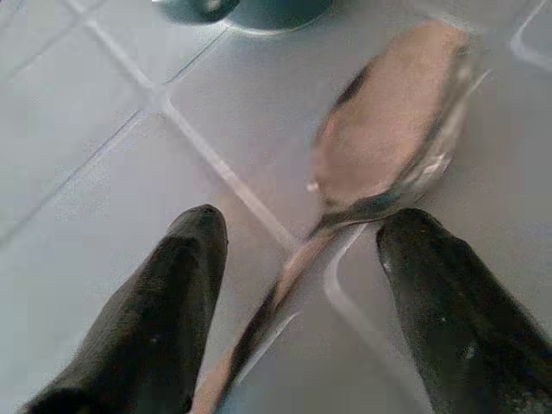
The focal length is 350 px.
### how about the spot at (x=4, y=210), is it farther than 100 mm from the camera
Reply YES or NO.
YES

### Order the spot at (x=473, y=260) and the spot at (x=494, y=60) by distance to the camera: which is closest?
That's the spot at (x=473, y=260).

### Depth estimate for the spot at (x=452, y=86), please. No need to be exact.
110 mm, roughly.

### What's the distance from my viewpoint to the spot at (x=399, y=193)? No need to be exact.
It's roughly 99 mm from the lens.

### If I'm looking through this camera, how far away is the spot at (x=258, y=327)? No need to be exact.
It's about 96 mm away.

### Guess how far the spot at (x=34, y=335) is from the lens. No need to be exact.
About 113 mm from the camera.

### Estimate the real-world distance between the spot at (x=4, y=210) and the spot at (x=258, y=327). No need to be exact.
~123 mm

